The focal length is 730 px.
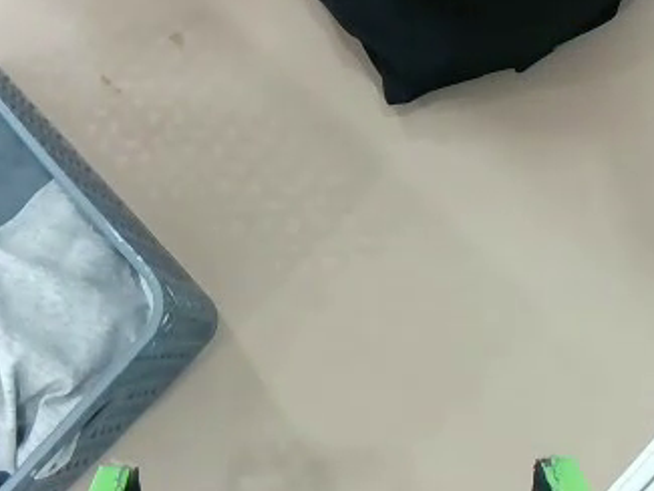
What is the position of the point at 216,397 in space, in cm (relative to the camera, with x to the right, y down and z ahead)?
(-7.0, 9.5, 44.7)

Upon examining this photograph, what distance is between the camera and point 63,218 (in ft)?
1.369

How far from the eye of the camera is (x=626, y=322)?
16.44 inches

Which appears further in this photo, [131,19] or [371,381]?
[131,19]

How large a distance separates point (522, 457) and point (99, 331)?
0.256m

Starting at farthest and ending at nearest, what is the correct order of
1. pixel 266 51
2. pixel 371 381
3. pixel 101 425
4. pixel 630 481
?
pixel 630 481
pixel 266 51
pixel 371 381
pixel 101 425

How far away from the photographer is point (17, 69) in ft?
1.656

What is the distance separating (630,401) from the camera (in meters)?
0.410

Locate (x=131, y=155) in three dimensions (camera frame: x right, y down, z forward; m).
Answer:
(-0.132, -0.061, 0.479)

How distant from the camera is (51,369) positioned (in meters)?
0.353

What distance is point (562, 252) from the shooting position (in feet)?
1.408

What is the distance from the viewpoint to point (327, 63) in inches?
18.42

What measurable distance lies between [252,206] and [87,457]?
0.625 feet

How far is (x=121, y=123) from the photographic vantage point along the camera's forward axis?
48.4 cm

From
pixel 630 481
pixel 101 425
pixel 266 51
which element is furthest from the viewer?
pixel 630 481

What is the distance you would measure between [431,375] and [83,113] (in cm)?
29.7

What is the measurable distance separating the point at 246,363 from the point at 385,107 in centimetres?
18.4

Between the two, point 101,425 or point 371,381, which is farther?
point 371,381

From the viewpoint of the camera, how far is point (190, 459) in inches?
17.45

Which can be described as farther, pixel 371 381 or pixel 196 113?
pixel 196 113

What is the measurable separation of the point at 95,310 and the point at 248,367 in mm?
110

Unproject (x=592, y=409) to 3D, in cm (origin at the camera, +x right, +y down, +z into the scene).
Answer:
(16.1, 9.9, 41.3)

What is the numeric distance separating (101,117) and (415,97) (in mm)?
218
